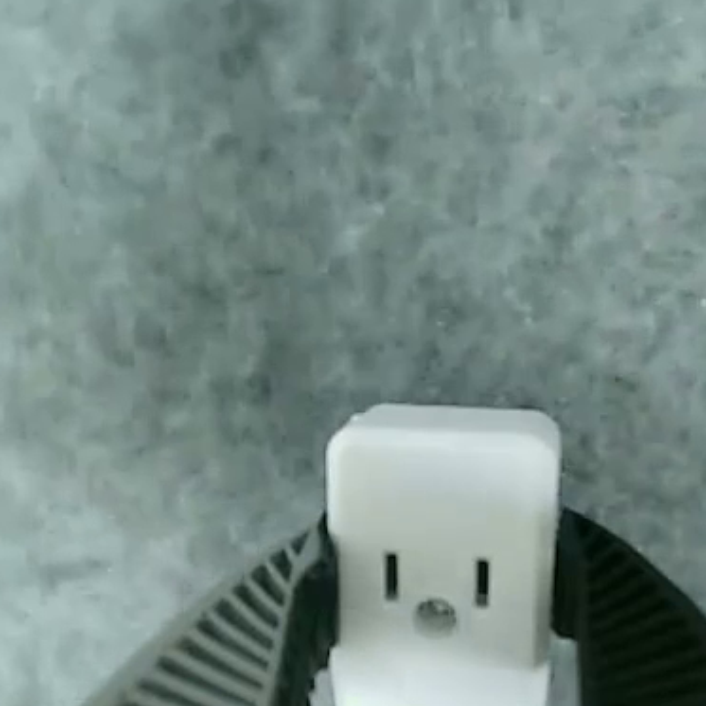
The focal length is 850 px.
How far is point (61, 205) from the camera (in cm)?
14.2
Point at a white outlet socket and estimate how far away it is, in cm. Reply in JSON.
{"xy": [441, 493], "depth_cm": 11.2}
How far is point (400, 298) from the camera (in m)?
0.14
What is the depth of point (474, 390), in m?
0.14
